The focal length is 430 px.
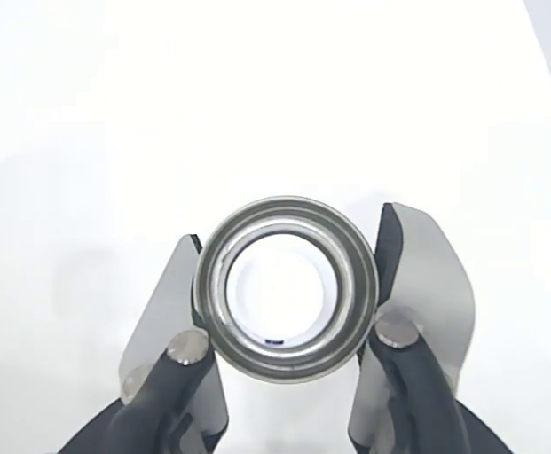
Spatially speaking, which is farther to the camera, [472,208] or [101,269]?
[101,269]

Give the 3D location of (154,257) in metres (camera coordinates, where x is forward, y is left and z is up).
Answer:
(0.224, 0.062, -0.019)

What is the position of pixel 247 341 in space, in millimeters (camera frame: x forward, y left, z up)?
(100, 7, -28)

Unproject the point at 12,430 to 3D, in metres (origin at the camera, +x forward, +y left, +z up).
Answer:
(0.242, 0.145, -0.114)

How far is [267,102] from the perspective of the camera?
215 mm

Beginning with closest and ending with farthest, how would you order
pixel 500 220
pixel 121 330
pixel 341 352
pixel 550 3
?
pixel 341 352 < pixel 500 220 < pixel 121 330 < pixel 550 3

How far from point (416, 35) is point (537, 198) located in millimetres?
93

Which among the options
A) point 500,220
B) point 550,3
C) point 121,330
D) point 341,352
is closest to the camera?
point 341,352

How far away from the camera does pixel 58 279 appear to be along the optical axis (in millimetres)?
242

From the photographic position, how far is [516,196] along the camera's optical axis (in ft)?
0.579

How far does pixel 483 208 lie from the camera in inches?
7.11

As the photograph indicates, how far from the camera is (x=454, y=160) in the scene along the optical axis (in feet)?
0.610

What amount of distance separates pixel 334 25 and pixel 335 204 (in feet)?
0.297

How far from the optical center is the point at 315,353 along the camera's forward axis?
9.6 cm

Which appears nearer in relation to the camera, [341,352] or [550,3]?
[341,352]

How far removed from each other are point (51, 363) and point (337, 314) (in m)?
0.203

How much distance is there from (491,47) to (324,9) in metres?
0.083

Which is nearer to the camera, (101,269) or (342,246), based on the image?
(342,246)

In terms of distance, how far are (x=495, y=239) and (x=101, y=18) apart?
0.244m

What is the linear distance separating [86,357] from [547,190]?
0.781 feet

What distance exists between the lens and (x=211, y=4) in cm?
23.0

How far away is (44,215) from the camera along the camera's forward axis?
0.815 feet

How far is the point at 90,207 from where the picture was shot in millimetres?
240
